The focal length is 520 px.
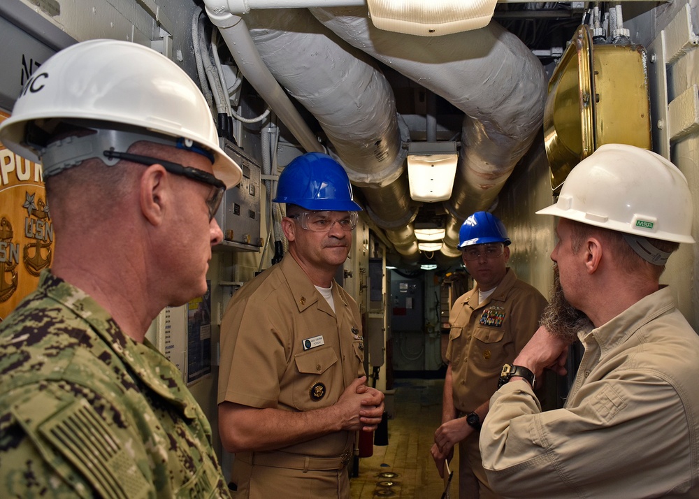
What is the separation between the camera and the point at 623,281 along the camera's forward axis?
4.62 ft

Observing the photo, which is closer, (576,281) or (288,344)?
(576,281)

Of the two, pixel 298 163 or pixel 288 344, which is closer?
pixel 288 344

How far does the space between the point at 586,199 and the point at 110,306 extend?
1.24 m

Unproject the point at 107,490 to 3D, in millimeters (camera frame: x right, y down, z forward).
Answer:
(-268, 268, 573)

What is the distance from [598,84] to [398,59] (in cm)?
68

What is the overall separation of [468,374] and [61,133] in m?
2.54

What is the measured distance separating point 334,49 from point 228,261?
3.69ft

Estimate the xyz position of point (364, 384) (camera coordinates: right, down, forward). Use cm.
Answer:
(6, 53, 204)

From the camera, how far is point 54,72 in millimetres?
812

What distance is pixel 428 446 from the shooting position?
6461 millimetres

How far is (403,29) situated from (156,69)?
893 millimetres

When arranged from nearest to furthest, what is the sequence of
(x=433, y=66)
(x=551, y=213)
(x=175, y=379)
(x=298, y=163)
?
(x=175, y=379) < (x=551, y=213) < (x=433, y=66) < (x=298, y=163)

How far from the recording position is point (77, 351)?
657mm

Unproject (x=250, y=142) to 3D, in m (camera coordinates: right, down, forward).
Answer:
(-0.53, -0.58, 2.78)

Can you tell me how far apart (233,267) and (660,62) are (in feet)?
6.36

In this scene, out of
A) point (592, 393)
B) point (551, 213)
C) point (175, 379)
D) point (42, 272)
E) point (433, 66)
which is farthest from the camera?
point (433, 66)

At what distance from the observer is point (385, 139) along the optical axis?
2869mm

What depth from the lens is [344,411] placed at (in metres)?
1.88

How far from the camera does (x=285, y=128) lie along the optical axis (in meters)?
3.24

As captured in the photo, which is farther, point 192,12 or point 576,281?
point 192,12

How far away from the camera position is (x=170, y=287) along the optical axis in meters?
0.90

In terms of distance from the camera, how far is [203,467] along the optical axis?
0.84 m
